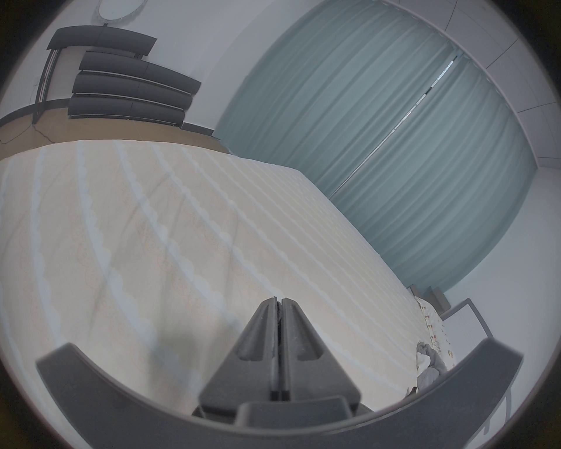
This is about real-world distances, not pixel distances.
### How much is the distance from pixel (328, 285) to pixel (401, 339)?
~39.8 cm

### Tell me whether pixel (221, 336) is closer to the camera than pixel (401, 339).
yes

### Which one's nearer, pixel (163, 155) or pixel (225, 112)?
pixel (163, 155)

### Could you check which is nearer to the camera, pixel (328, 285) or pixel (206, 194)?
pixel (206, 194)

### From the camera, how far is pixel (354, 131)?
~111.6 cm

